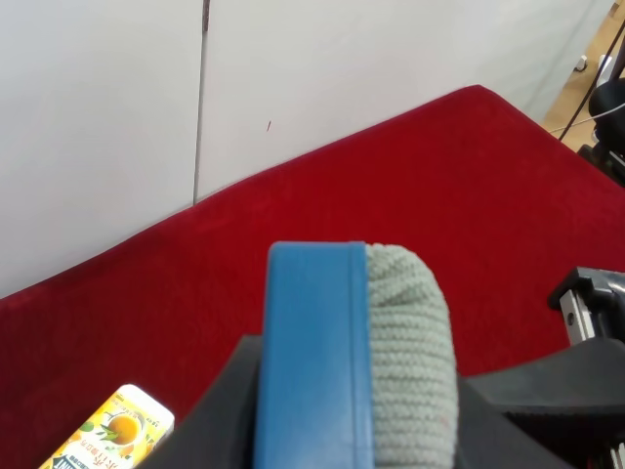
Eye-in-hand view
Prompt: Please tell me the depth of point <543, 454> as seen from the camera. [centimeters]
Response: The camera is 7.5 cm from point <543, 454>.

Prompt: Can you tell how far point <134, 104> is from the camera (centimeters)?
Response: About 40.0 cm from the camera.

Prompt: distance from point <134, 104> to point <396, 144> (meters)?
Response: My estimate is 0.306 m.

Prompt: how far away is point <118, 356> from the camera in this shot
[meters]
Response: Looks like 0.411 m.

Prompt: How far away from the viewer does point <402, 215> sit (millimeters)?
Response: Close to 559 mm.

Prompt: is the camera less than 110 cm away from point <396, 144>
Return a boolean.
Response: True

